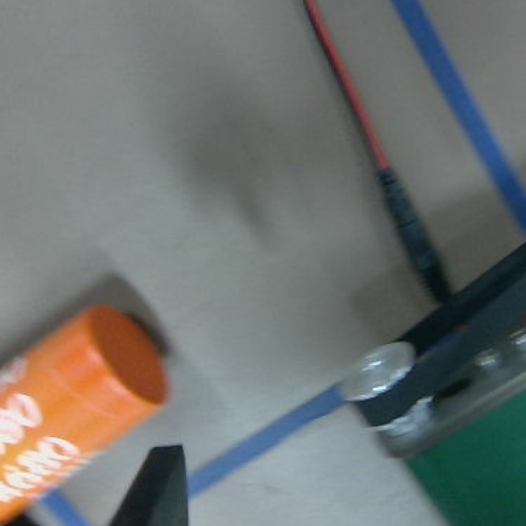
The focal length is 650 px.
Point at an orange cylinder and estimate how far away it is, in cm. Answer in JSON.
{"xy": [66, 396], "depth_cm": 23.1}
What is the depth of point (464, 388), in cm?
21.7
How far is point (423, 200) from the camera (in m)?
0.27
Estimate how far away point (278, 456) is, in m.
0.28
